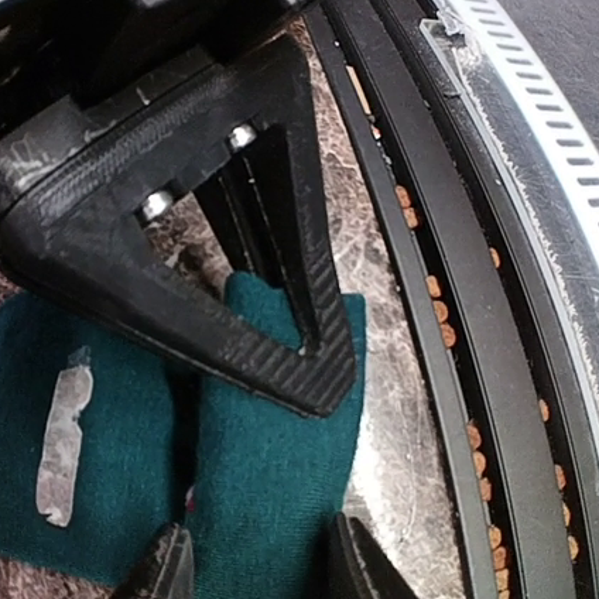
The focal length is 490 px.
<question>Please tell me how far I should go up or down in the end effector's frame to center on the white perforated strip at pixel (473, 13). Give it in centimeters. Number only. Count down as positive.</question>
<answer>-13.2</answer>
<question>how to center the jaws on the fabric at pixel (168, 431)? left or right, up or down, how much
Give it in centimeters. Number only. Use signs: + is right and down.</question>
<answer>[-2.3, -0.1]</answer>
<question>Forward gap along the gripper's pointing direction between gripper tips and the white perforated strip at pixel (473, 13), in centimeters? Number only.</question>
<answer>20.1</answer>
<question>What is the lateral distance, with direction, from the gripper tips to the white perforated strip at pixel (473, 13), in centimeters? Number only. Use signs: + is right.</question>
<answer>12.2</answer>
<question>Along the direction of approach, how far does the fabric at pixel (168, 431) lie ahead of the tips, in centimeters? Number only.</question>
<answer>3.2</answer>
